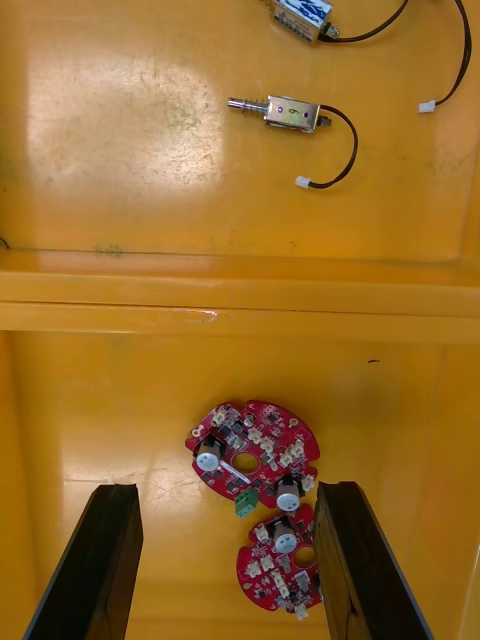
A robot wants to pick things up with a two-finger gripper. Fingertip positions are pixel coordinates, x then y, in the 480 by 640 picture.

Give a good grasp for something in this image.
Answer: [[264, 145], [278, 80]]

